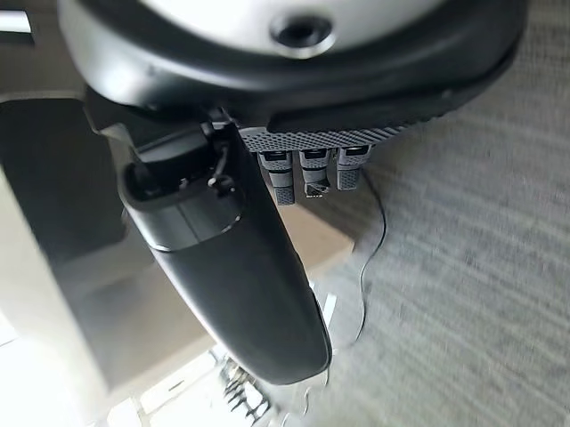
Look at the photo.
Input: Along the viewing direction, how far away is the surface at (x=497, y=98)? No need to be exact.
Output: Roughly 52 cm.
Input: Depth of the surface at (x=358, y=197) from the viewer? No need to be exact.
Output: Roughly 84 cm.
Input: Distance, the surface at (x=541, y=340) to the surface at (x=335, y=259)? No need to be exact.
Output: Roughly 50 cm.
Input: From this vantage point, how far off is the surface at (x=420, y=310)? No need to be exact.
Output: Roughly 82 cm.
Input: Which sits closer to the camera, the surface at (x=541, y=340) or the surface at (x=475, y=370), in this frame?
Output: The surface at (x=541, y=340).
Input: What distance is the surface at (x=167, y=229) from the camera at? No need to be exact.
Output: Roughly 7 cm.
